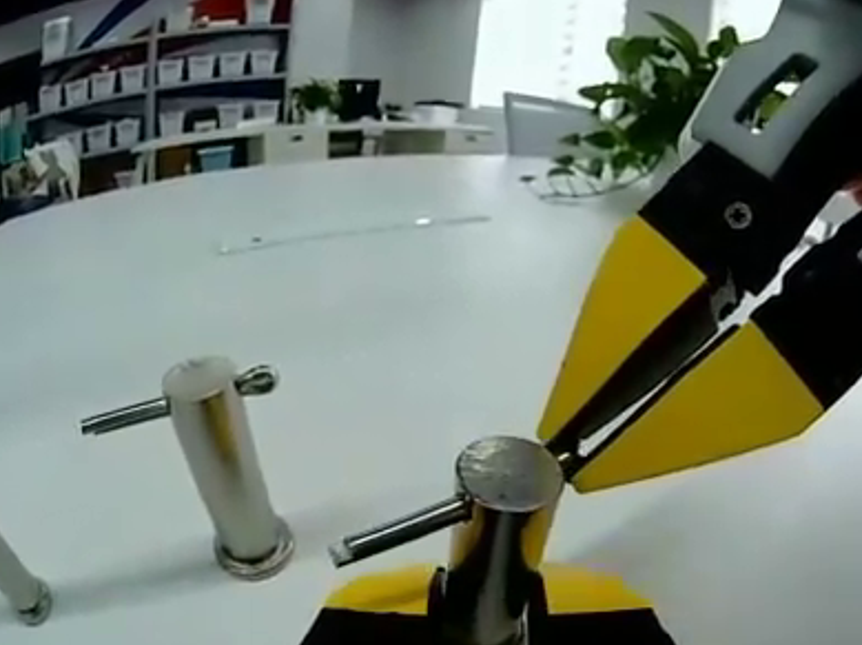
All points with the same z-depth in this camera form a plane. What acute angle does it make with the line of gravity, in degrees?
~26 degrees.
